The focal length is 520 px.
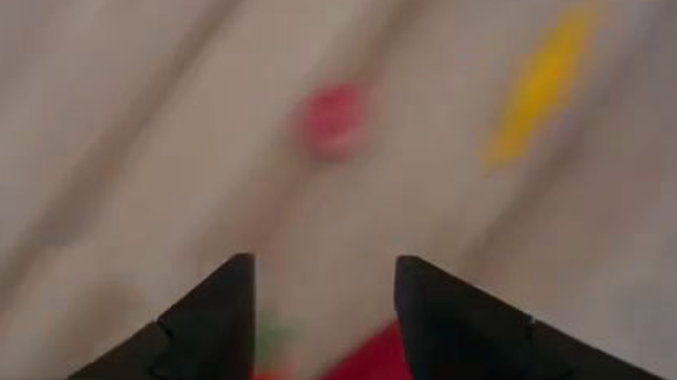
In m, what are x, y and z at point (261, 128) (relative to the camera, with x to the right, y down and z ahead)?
(-0.033, -0.026, 0.220)

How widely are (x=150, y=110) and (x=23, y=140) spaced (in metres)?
0.062

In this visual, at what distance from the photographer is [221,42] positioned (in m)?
0.223

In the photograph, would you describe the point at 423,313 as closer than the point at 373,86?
Yes

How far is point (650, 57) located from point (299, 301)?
0.557 feet

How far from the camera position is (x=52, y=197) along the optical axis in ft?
0.723

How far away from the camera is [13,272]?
219 millimetres

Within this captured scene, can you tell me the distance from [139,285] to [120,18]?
0.120 metres

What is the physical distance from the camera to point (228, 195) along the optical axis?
0.219 m

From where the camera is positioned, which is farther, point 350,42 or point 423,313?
point 350,42

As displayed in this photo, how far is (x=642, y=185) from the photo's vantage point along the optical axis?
21.6cm

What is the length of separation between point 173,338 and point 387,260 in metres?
0.155

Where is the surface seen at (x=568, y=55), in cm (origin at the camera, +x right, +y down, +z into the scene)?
(9.1, -5.4, 21.9)

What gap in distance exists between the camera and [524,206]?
21.6 centimetres

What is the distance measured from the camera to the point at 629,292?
0.214 metres

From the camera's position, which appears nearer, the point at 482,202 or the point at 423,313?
the point at 423,313

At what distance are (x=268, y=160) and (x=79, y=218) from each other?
88mm

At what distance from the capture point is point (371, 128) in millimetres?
219

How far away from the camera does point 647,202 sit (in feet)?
0.708

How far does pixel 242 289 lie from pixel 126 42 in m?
0.178

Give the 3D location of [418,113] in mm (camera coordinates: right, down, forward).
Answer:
(32, -31, 219)
